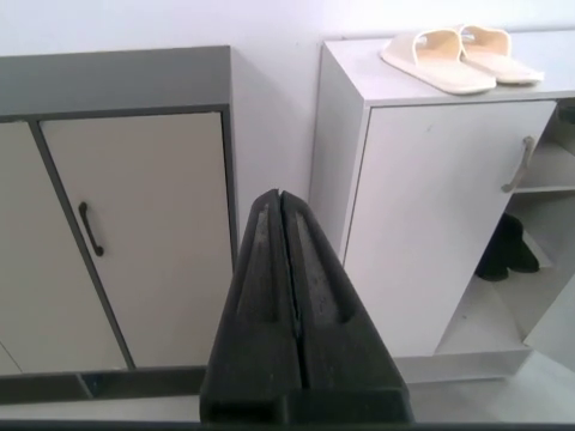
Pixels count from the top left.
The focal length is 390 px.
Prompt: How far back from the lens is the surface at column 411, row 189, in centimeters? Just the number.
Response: 48.9

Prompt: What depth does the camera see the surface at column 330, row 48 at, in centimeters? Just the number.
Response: 55.1

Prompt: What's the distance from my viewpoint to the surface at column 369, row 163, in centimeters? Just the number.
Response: 45.4

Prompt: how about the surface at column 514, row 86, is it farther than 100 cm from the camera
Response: No

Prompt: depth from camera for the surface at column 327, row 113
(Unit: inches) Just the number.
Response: 22.3

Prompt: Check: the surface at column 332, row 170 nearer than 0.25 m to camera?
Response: No

